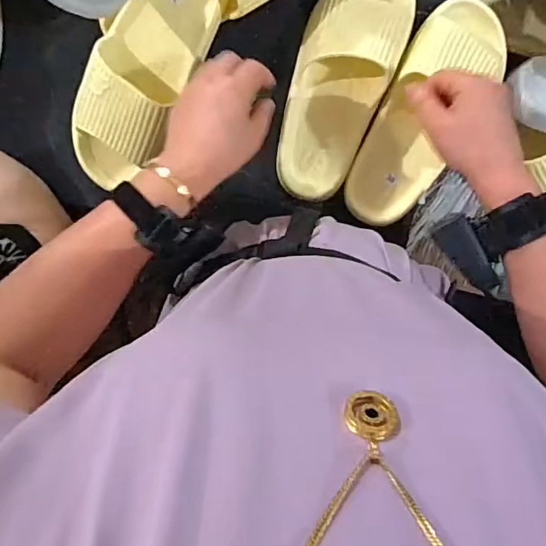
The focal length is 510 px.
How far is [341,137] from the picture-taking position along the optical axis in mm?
534

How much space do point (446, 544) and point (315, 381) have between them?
0.271 feet

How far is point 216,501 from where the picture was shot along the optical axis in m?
0.19

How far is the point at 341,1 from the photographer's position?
0.50 meters

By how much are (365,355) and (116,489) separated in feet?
0.43

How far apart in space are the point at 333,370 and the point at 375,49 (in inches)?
13.88

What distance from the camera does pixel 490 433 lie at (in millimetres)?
222

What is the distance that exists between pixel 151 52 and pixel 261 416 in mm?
423

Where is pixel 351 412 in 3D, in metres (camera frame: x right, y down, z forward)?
(0.035, 0.062, 0.226)

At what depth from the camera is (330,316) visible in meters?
0.29

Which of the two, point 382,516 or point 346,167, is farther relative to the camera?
point 346,167

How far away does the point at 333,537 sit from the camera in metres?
0.18

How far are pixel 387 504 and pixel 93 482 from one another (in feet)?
0.37

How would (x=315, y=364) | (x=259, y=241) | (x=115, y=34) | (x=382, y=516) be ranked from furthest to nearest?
1. (x=115, y=34)
2. (x=259, y=241)
3. (x=315, y=364)
4. (x=382, y=516)

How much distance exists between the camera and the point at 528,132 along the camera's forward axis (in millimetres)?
556

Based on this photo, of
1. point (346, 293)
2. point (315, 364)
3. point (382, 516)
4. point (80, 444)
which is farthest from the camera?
point (346, 293)

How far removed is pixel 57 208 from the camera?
1.805 feet

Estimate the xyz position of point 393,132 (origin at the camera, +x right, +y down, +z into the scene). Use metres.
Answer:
(0.127, -0.147, 0.530)

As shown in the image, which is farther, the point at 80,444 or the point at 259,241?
the point at 259,241

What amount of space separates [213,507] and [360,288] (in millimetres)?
186

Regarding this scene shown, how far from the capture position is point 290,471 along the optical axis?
20.2 centimetres

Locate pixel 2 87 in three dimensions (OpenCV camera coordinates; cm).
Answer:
(-29.3, -20.1, 55.4)

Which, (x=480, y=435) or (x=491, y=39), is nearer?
(x=480, y=435)
